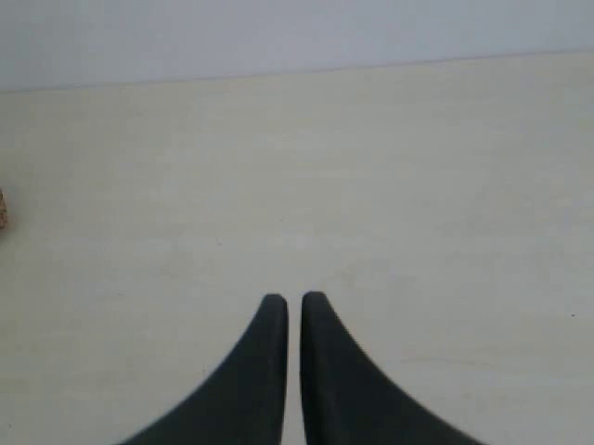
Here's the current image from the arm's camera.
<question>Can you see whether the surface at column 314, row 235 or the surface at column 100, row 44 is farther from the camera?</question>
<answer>the surface at column 100, row 44</answer>
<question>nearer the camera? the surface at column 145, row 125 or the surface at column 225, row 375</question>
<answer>the surface at column 225, row 375</answer>
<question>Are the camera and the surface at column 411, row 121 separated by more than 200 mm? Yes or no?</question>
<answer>yes</answer>
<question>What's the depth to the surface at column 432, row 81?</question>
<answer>587 mm</answer>
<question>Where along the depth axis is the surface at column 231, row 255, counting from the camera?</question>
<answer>375 mm</answer>
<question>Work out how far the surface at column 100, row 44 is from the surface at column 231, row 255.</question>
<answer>430 mm</answer>
